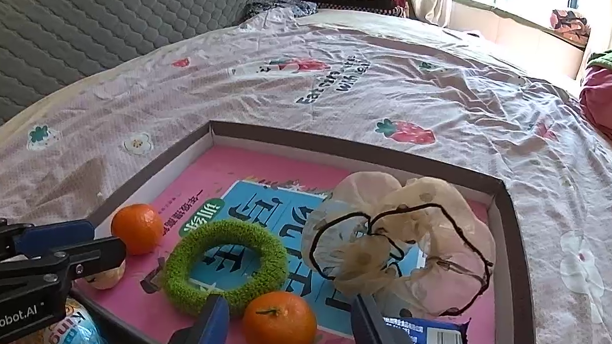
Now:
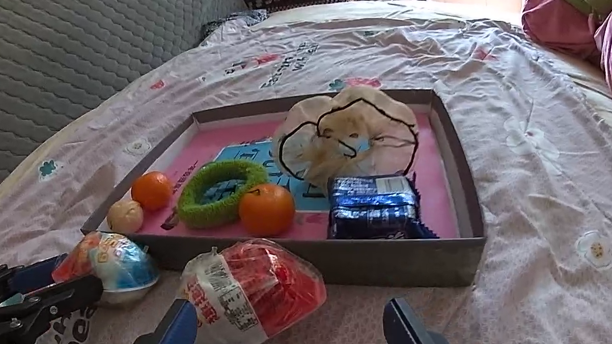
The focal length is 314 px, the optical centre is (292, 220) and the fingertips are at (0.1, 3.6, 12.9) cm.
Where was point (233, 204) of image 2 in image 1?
[236, 305]
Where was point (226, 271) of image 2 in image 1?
out of view
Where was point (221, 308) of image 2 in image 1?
out of view
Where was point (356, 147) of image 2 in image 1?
[406, 251]
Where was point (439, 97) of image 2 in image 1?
[506, 191]
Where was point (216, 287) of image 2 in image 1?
out of view
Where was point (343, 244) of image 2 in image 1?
out of view
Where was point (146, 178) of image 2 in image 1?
[130, 213]
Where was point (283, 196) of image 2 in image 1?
[305, 323]
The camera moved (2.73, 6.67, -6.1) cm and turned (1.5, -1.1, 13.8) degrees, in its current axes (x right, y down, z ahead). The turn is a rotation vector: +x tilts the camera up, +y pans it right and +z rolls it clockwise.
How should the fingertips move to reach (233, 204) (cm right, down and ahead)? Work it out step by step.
Match in image 1: (236, 305)
Lens distortion: small
With the camera's turn undone = (236, 305) rotated by (-1.5, 1.1, -13.8) degrees = (265, 324)
Shift in y = 324 - 204 = 120 px
Pixels from centre = 324 - 220 = 104 px
Depth = (focal length * move down - pixels from centre * move ahead) / shift = (314 * 6.67 - 104 * (-6.1)) / 120 = (2094.38 - (-634.4)) / 120 = 2728.78 / 120 = 22.7 cm
Right of the camera = (x - centre x) * depth / focal length = (233 - 292) * 22.7 / 314 = -4.3 cm
Down from the camera = (y - centre y) * depth / focal length = (204 - 220) * 22.7 / 314 = -1.2 cm
From the fingertips = (right, down, depth) - fingertips = (-4.3, -1.2, 22.7) - (0.1, 3.6, 12.9) = (-4.4, -4.8, 9.8) cm
Would the fingertips close on that exact spot? no
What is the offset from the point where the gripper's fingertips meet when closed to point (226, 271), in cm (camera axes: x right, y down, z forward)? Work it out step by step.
Match in image 1: out of view, so can't triangulate
Estimated depth ≈ 13.7 cm
Right of the camera = (x - centre x) * depth / focal length = (226 - 292) * 13.7 / 314 = -2.9 cm
Down from the camera = (y - centre y) * depth / focal length = (271 - 220) * 13.7 / 314 = 2.2 cm
From the fingertips = (right, down, depth) - fingertips = (-2.9, 2.2, 13.7) - (0.1, 3.6, 12.9) = (-3.0, -1.4, 0.8) cm
Would the fingertips close on that exact spot? maybe
